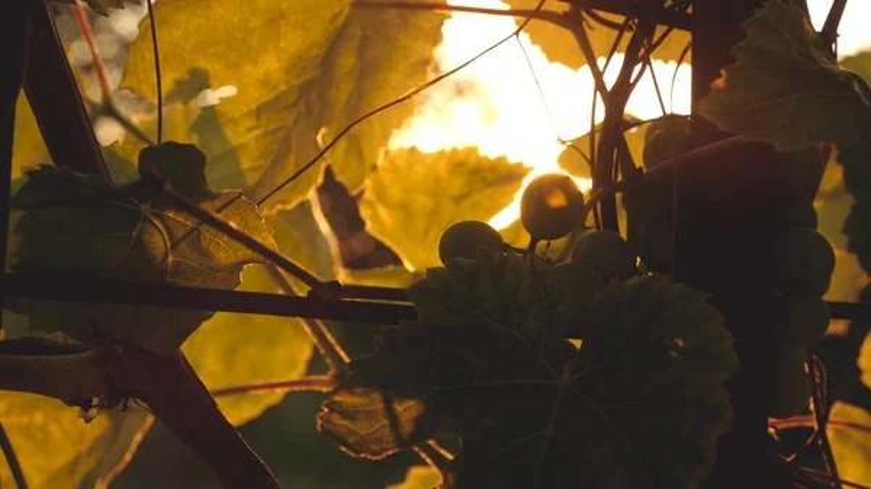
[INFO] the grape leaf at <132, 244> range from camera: 36 cm.
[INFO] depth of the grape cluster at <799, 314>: 37 cm.
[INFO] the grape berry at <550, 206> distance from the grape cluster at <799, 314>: 7 cm.
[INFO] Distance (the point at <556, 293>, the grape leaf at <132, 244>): 10 cm.
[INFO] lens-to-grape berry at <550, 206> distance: 39 cm.
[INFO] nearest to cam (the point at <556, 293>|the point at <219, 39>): The point at <556, 293>.
